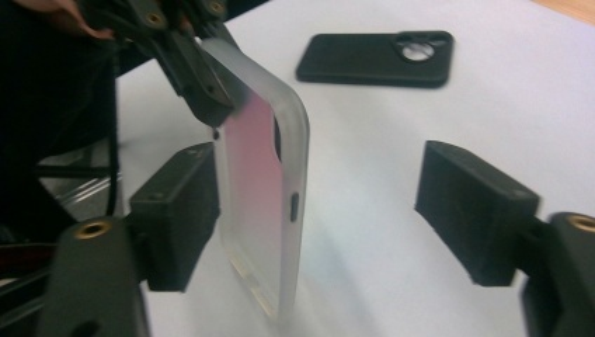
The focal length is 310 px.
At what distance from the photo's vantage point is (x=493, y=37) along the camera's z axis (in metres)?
0.32

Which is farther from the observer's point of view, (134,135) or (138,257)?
(134,135)

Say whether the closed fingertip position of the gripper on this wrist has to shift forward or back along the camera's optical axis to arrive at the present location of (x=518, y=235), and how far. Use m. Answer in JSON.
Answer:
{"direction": "back", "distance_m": 0.041}

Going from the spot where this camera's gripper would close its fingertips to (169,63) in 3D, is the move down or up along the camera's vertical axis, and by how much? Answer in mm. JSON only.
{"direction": "up", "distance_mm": 52}

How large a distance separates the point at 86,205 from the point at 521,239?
5.152ft

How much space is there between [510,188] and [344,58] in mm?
305

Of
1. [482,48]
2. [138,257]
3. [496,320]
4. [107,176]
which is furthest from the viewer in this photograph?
[107,176]

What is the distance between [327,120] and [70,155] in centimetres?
158.4

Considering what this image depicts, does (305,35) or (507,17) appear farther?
(305,35)

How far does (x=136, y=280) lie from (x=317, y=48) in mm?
357

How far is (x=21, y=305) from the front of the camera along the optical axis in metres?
0.06

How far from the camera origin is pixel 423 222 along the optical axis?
231 mm

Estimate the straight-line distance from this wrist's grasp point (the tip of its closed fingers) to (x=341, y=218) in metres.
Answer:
0.14

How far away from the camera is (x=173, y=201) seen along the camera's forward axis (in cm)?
7.1

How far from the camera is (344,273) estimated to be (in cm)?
22.5

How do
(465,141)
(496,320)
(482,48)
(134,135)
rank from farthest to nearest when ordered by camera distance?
1. (134,135)
2. (482,48)
3. (465,141)
4. (496,320)

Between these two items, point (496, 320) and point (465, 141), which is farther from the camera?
point (465, 141)

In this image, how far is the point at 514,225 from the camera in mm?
71

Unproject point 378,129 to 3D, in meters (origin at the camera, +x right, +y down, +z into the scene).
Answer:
(0.077, -0.037, 0.291)

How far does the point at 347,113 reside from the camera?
313 millimetres

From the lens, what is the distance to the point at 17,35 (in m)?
0.22

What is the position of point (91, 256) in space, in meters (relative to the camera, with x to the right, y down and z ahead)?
(-0.041, 0.018, 0.061)

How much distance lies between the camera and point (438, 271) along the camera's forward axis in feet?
0.69

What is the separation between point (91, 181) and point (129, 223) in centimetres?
158.3

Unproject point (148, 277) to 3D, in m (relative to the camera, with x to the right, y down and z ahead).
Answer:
(-0.036, 0.027, 0.074)

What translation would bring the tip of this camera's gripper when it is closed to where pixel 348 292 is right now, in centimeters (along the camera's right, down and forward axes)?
(2.8, 8.2, 10.4)

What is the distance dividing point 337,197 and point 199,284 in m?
0.13
